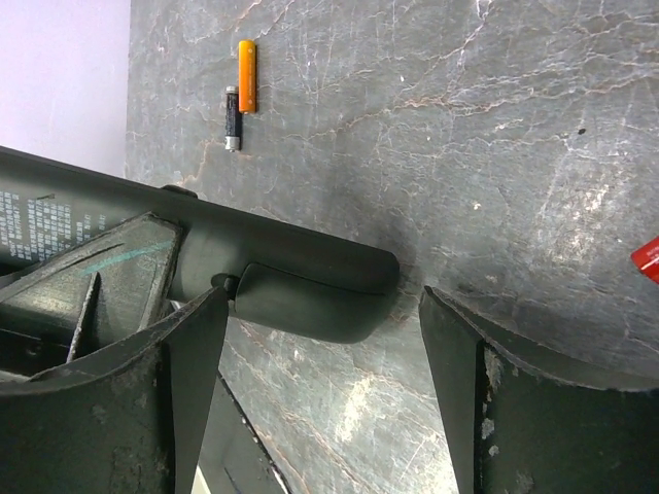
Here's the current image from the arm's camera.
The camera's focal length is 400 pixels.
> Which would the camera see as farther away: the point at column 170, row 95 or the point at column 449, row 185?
the point at column 170, row 95
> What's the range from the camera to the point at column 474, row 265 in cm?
about 14.5cm
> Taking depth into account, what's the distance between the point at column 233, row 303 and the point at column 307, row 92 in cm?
about 12.3cm
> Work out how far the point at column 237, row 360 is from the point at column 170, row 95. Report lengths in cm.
about 25.9cm
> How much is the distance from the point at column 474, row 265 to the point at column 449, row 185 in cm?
about 3.1cm
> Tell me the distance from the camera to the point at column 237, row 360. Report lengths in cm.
about 30.6cm
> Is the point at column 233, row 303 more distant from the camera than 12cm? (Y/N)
Y
